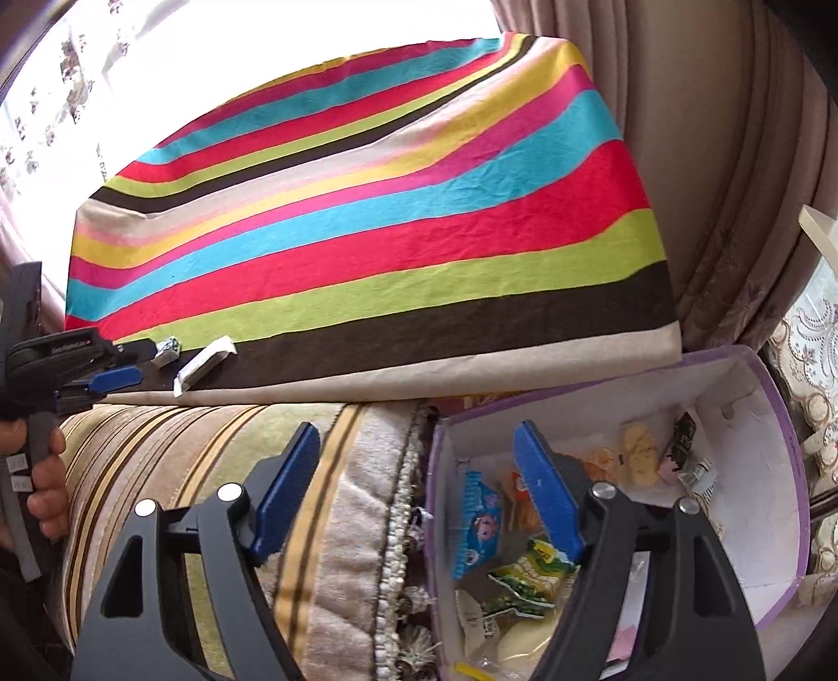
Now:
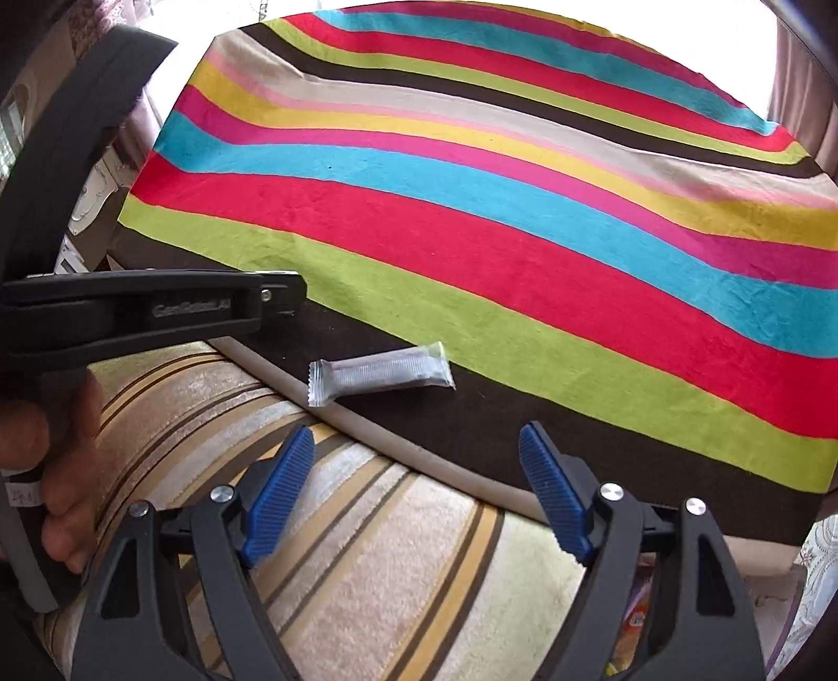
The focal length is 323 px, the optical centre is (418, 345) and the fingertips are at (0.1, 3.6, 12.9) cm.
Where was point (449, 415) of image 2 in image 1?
[236, 367]
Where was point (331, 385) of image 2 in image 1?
[180, 382]
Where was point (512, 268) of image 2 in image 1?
[264, 278]
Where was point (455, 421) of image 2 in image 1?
[239, 368]
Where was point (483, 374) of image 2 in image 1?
[250, 339]
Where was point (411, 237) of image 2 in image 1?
[215, 292]
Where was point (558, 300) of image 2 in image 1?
[290, 279]
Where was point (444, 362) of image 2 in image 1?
[229, 344]
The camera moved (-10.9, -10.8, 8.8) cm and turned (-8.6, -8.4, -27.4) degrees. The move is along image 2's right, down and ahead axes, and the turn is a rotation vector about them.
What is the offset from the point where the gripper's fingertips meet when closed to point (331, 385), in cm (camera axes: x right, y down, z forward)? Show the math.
Match in image 1: (180, 382)
Lens distortion: too large to triangulate
Depth ≈ 14.8 cm
Right of the camera = (x - centre x) · depth / focal length = (331 - 418) · 14.8 / 323 = -4.0 cm
Down from the camera = (y - centre y) · depth / focal length = (385 - 345) · 14.8 / 323 = 1.8 cm
Offset = (right, down, depth) - fingertips = (-4.0, 1.8, 14.8) - (0.1, 3.6, 12.9) = (-4.1, -1.8, 1.9) cm
Would the fingertips close on that exact spot? no
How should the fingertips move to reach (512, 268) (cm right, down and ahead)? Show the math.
Match in image 1: (264, 278)
Lens distortion: too large to triangulate
Depth ≈ 19.0 cm
Right of the camera ≈ 5.8 cm
Down from the camera ≈ -4.7 cm
Offset = (right, down, depth) - fingertips = (5.8, -4.7, 19.0) - (0.1, 3.6, 12.9) = (5.7, -8.3, 6.1) cm
Would the fingertips close on that exact spot? no
